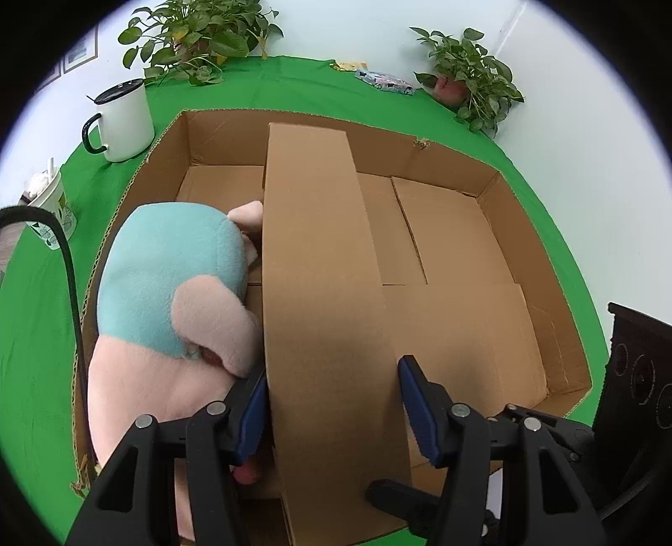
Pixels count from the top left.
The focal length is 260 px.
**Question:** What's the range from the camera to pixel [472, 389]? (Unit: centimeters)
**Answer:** ~22.0 cm

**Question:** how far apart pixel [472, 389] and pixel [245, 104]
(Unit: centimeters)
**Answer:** ~56.6 cm

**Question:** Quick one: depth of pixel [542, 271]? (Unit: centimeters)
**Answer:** ~26.6 cm

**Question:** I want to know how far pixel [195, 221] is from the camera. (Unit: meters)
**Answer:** ~0.116 m

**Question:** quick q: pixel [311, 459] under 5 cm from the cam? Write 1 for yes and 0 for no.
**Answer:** 0

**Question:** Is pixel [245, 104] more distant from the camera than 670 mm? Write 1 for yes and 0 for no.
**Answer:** 0

